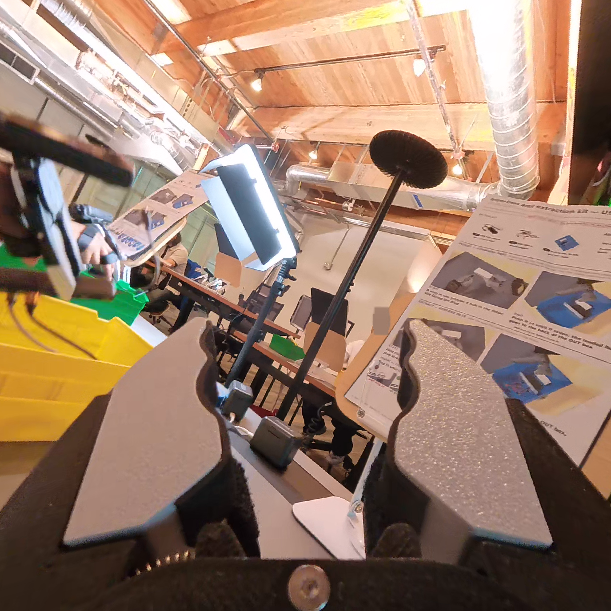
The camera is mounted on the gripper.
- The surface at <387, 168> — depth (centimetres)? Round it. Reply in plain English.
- The distance from the camera to the surface at <387, 168> is 193 centimetres.
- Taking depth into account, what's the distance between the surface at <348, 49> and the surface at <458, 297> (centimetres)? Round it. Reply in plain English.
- The surface at <348, 49> and the surface at <458, 297> sit about 383 centimetres from each other.
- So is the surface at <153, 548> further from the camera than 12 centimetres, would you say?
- no
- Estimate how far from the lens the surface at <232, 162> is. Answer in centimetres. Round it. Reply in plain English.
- From where the picture was taken, the surface at <232, 162> is about 84 centimetres away.
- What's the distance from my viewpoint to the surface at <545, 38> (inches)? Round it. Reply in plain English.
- The camera is separated from the surface at <545, 38> by 103 inches.
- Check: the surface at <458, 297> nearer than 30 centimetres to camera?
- no
